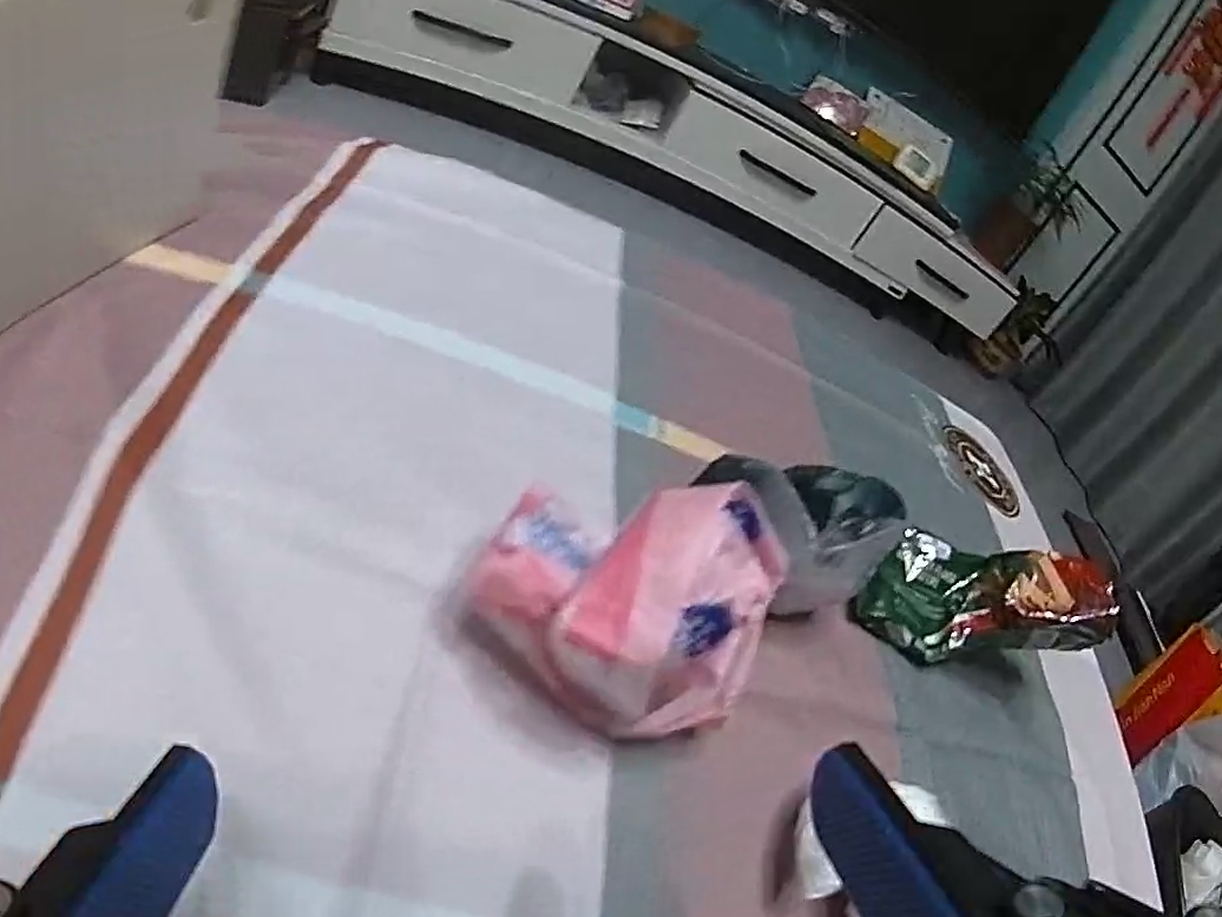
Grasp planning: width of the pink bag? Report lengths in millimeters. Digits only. 73
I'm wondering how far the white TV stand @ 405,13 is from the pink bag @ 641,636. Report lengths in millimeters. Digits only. 1676
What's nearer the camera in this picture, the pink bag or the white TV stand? pink bag
